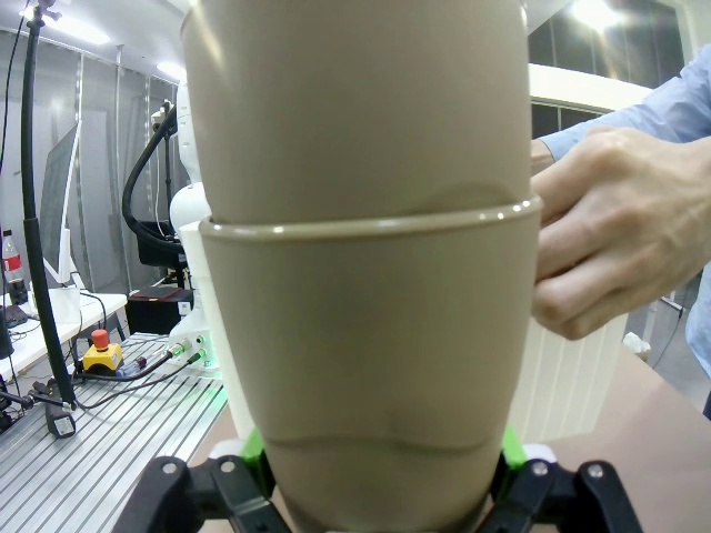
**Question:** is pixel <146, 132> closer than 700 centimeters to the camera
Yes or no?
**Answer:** Yes.

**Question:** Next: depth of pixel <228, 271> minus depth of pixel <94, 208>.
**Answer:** Around -293 centimeters.

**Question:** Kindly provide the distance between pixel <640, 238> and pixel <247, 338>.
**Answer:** Around 14 centimeters.

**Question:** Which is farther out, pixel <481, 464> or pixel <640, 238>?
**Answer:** Pixel <640, 238>.

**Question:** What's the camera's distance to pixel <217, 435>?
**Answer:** Around 39 centimeters.

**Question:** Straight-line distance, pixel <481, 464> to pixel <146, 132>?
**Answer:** Around 459 centimeters.

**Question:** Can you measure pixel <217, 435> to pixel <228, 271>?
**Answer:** Around 39 centimeters.

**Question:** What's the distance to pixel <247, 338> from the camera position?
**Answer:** Around 7 centimeters.

